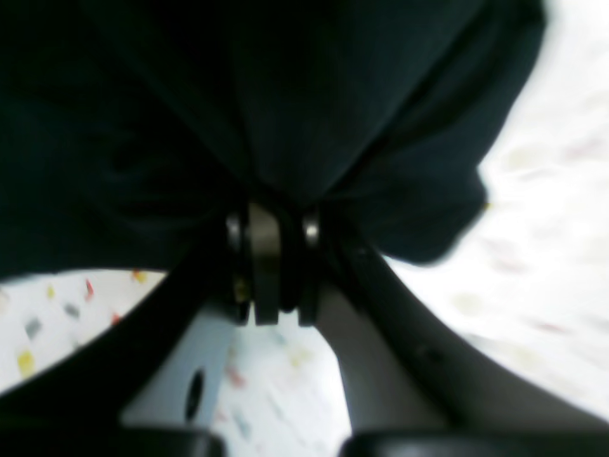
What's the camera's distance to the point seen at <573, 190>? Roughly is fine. Around 171 millimetres
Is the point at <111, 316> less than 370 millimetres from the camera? Yes
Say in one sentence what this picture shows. A blurry close-up of a gripper at a bunched piece of dark fabric above a pale, speckled surface.
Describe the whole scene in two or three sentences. A dark, soft-looking piece of fabric fills the upper part of the view, bunched together where the dark gripper fingers meet it. Beneath it is a pale surface scattered with blurry coloured specks. The picture is out of focus, so finer details can't be made out.
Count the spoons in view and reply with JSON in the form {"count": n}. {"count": 0}
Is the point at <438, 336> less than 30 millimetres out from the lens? No
